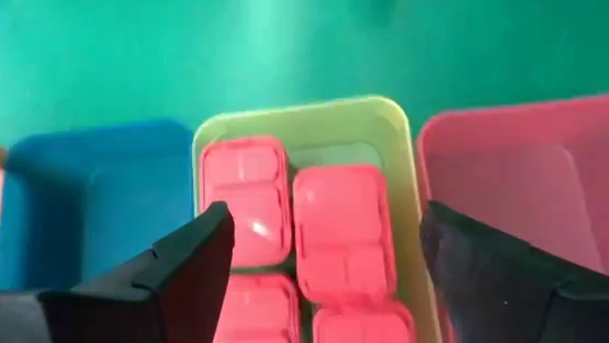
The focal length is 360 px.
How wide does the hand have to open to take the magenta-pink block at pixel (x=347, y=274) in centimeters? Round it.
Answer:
5
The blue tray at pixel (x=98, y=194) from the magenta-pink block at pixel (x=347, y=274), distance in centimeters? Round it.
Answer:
21
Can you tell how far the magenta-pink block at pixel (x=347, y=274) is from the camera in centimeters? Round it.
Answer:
17
